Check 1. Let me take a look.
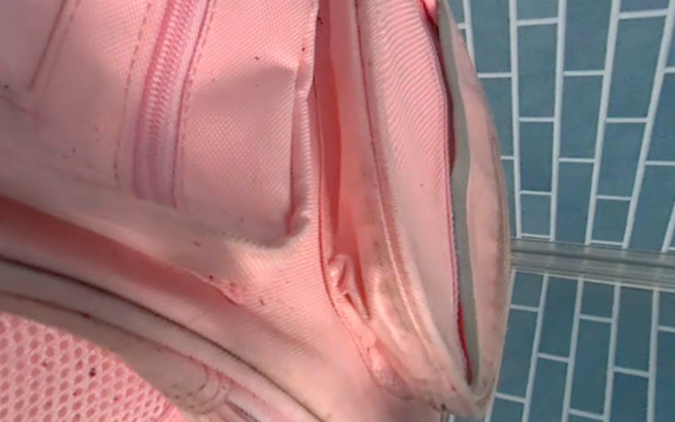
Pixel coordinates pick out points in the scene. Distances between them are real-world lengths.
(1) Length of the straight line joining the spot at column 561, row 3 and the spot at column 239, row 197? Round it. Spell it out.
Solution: fifty-five centimetres
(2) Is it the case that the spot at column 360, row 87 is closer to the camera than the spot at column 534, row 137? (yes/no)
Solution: yes
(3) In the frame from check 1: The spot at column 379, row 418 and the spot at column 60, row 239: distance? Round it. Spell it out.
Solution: thirteen centimetres
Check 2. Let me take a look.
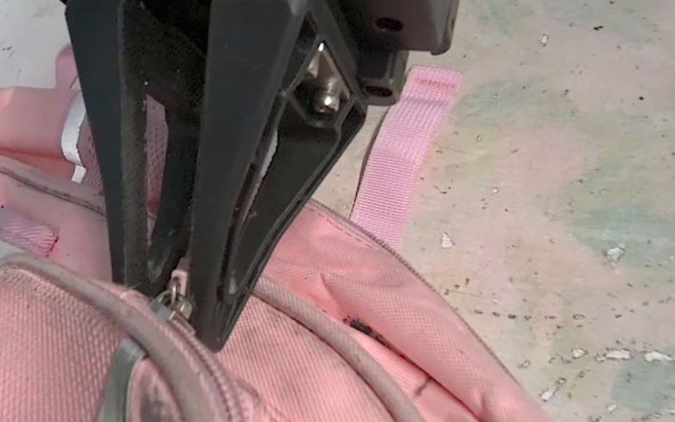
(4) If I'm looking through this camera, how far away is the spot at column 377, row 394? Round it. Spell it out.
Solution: twelve centimetres
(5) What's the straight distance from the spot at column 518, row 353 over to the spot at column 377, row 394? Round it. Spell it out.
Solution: fourteen centimetres
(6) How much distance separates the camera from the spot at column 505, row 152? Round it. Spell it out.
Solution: twenty-nine centimetres
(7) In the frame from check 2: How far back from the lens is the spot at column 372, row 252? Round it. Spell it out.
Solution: eighteen centimetres
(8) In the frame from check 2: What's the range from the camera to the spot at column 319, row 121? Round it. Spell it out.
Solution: sixteen centimetres
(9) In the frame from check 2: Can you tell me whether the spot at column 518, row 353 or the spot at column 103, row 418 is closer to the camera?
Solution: the spot at column 103, row 418
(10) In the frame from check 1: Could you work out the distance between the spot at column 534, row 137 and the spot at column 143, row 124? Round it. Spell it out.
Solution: sixty-nine centimetres
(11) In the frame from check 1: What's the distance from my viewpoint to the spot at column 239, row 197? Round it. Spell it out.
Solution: fifteen centimetres
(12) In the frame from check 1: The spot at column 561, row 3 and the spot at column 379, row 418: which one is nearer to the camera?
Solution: the spot at column 379, row 418
